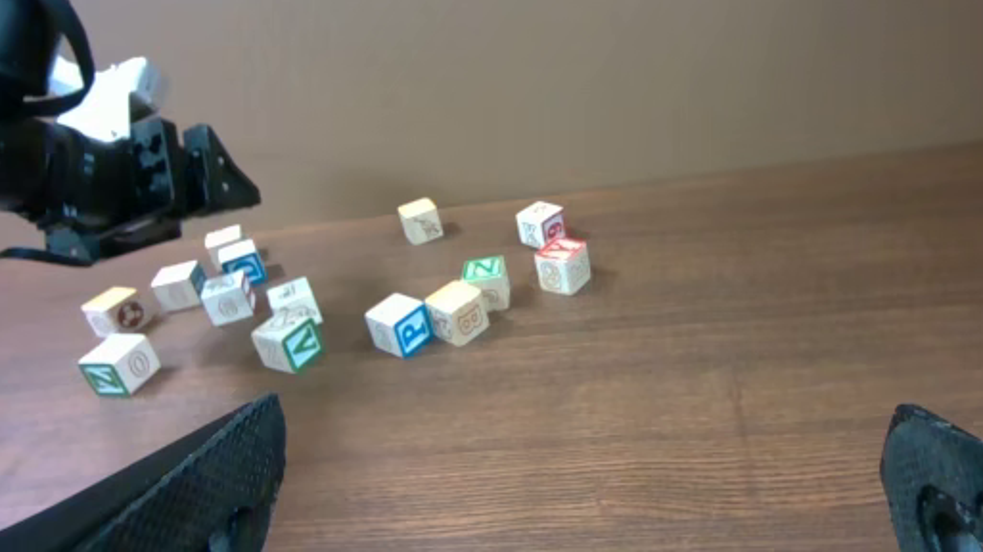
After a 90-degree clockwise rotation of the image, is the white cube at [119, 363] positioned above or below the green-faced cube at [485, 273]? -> above
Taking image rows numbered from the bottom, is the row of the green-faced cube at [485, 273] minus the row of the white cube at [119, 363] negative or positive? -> positive
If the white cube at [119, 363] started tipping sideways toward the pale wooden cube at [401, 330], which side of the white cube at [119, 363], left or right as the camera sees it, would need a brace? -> right
